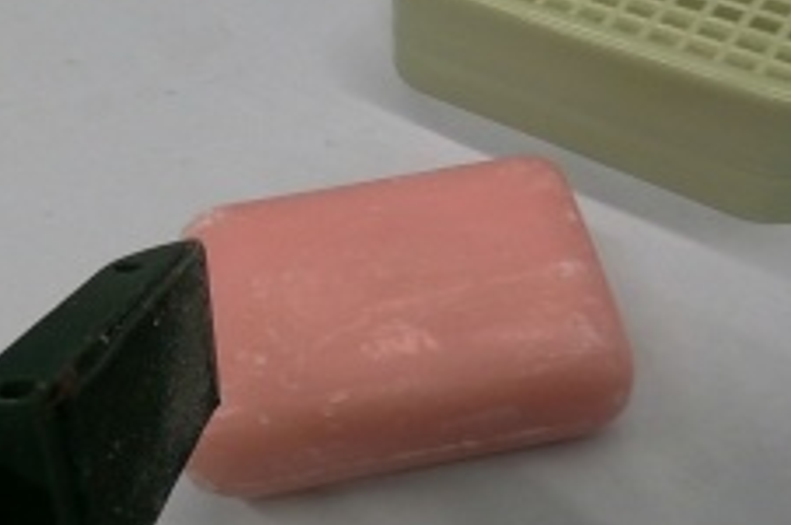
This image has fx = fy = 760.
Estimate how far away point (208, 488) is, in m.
0.131
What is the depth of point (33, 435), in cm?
6.2
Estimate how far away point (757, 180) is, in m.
0.162
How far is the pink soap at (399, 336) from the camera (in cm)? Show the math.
Physical size: about 5.2 cm
Opposite edges: (373, 183), (421, 463)
Size in pixels = sqrt((421 - 373)^2 + (463 - 183)^2) = 284 px
Distance = focal length * physical size / size in pixels = 760 * 5.2 / 284 = 13.9 cm
